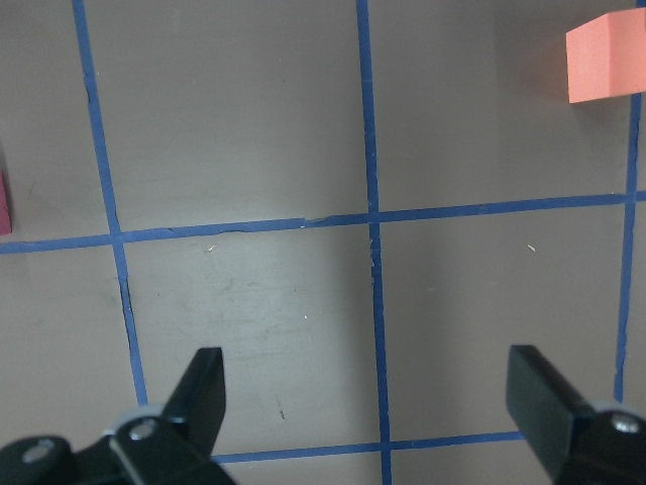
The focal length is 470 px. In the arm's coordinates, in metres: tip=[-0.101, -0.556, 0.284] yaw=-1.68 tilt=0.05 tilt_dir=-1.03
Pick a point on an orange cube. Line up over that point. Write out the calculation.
Orange cube: pixel (607, 47)
Where the gripper would land: (340, 228)
Gap right in the picture ~ 0.206 m
Gap up in the picture ~ 0.144 m
Picture right, in the arm's axes = (cos(yaw), sin(yaw)) = (cos(-1.68), sin(-1.68)) = (-0.109, -0.994)
Picture up, in the arm's axes = (-sin(yaw), cos(yaw)) = (0.994, -0.109)
Move = gap right * picture right + gap up * picture up = 0.206 * (-0.109, -0.994) + 0.144 * (0.994, -0.109) = (0.121, -0.220) m
Target = tip + move = (-0.101, -0.556) + (0.121, -0.220) = (0.020, -0.776) m
Distance to move = sqrt(0.121**2 + (-0.220)**2) = 0.251 m
Lined up already (within 0.02 m)? 0.251 >= 0.02, so no
